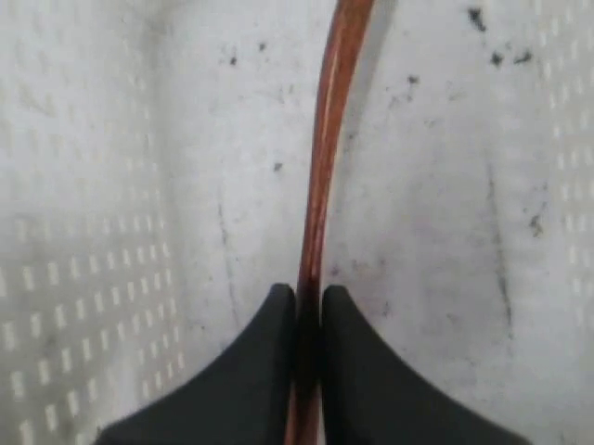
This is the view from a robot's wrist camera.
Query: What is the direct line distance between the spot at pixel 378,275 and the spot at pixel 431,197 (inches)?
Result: 1.2 inches
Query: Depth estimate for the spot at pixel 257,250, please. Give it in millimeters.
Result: 163 millimeters
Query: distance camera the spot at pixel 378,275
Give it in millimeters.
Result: 155 millimeters
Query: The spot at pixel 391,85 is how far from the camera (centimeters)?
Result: 15.2 centimeters
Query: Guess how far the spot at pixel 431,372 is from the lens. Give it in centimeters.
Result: 15.5 centimeters
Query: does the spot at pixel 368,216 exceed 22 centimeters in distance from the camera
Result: No
